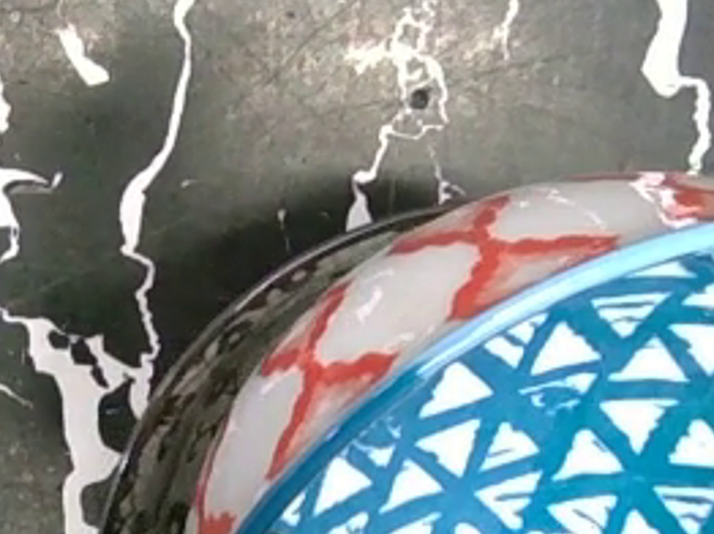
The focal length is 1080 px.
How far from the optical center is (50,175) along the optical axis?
0.645ft

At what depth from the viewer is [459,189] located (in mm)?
212

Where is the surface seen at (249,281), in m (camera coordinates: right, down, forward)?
(-0.021, 0.003, 0.207)

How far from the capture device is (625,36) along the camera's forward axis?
214mm

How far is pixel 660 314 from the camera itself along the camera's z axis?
163 millimetres

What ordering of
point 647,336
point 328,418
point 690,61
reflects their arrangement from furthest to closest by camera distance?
point 690,61
point 647,336
point 328,418

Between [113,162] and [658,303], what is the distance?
9.9 centimetres

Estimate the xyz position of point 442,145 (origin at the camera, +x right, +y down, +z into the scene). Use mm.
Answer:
(16, -22, 210)

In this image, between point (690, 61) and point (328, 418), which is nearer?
point (328, 418)

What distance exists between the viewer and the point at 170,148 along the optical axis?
200 mm

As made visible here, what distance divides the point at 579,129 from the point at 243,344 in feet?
0.33

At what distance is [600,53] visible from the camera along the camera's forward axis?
0.702ft

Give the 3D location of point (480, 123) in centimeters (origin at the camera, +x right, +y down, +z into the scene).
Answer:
(2.3, -2.6, 21.1)

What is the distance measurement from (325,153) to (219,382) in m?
0.08

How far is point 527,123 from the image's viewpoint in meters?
0.21

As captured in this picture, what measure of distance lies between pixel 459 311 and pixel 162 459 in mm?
57

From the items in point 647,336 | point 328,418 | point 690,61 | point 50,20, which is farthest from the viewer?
point 690,61

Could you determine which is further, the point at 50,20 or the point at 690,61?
the point at 690,61

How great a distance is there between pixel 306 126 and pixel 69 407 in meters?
0.07

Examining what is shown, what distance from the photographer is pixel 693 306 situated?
0.16 metres

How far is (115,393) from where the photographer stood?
205mm

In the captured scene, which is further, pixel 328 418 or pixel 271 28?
pixel 271 28

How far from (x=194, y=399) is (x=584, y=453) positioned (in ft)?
0.23
